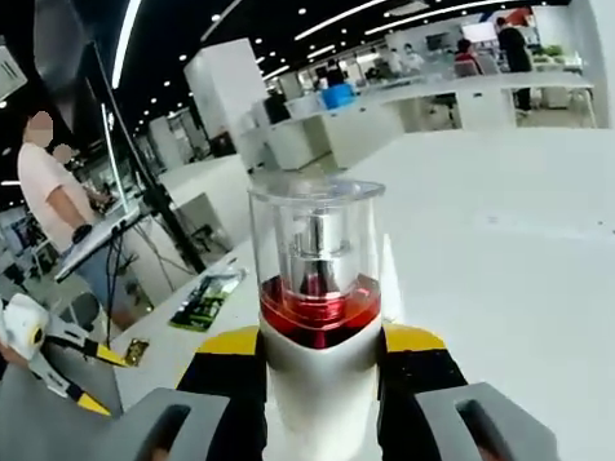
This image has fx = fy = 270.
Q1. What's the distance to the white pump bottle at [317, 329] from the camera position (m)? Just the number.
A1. 0.086

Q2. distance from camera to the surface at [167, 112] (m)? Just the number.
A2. 4.653

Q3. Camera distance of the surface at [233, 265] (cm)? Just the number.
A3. 55.2

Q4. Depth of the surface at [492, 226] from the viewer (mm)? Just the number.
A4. 366

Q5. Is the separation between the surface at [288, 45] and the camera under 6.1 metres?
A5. Yes.

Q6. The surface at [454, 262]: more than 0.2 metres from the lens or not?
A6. Yes.

